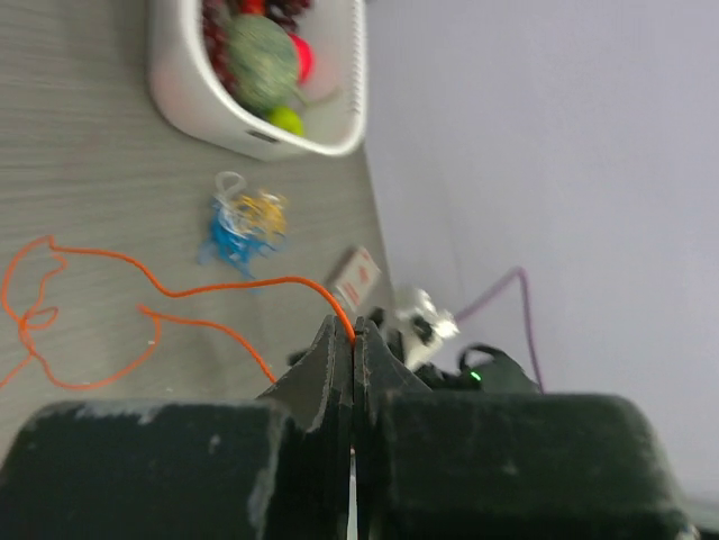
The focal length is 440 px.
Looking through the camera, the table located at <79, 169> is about 48 centimeters away.
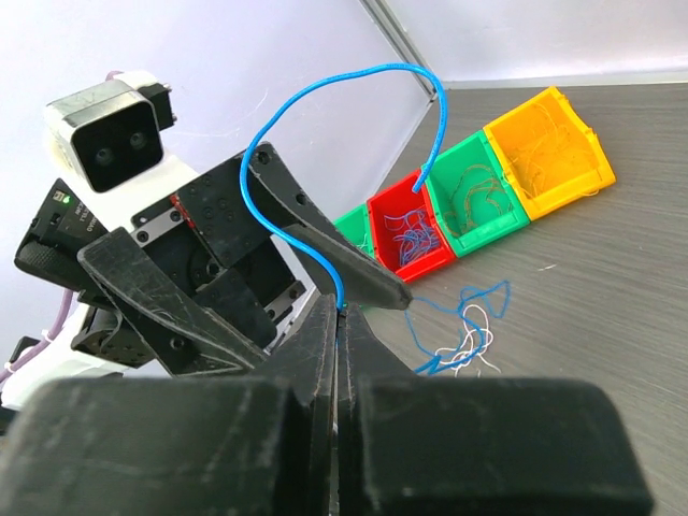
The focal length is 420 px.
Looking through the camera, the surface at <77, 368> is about 37 centimeters away.
